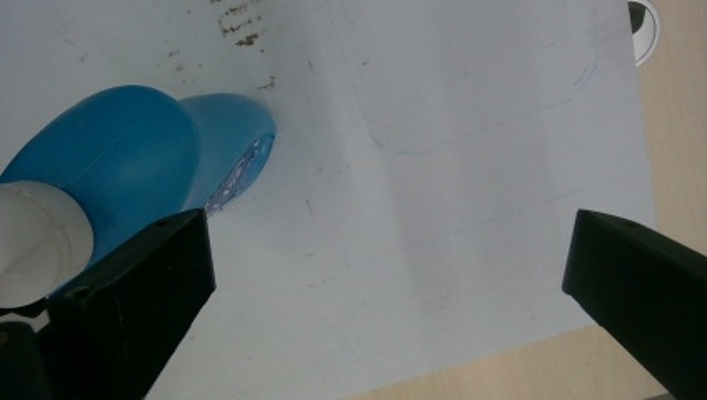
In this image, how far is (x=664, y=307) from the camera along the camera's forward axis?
70 mm

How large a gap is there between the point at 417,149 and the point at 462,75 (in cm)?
6.2

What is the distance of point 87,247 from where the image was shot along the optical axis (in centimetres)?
10.5

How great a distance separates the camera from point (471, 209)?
29.0 centimetres

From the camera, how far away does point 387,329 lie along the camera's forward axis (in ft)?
1.035

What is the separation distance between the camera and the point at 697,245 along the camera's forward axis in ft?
1.025

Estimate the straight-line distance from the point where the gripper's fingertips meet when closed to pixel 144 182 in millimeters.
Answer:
78

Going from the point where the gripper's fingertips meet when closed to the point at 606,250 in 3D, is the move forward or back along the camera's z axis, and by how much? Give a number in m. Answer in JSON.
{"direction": "back", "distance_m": 0.030}

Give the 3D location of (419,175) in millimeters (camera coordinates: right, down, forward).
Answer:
(52, -18, 283)

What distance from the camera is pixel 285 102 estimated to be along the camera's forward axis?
268 millimetres

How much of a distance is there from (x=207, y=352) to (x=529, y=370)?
292 millimetres

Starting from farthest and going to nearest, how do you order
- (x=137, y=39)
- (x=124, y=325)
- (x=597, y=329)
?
(x=597, y=329), (x=137, y=39), (x=124, y=325)

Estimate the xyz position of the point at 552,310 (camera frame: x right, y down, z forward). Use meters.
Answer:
(0.174, 0.097, 0.313)

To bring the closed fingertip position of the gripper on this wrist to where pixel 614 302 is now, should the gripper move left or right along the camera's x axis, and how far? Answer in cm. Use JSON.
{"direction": "right", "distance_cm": 5.1}

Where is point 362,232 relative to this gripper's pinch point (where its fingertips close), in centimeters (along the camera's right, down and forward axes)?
(-0.1, 2.0, 18.1)

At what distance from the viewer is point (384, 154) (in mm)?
279

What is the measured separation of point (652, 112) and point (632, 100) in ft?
0.112

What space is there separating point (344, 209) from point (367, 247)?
0.038 metres

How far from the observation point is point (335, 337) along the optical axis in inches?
12.48

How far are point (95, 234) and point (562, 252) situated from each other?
1.046 feet

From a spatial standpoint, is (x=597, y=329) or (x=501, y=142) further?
(x=597, y=329)

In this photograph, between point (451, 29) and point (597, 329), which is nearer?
point (451, 29)

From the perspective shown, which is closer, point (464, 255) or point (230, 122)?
point (230, 122)

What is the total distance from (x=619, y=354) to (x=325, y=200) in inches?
11.90

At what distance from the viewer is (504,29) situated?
0.258 meters

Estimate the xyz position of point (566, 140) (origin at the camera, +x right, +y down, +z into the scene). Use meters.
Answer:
(0.164, -0.045, 0.278)

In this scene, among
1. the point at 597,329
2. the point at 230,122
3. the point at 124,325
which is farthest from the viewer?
the point at 597,329
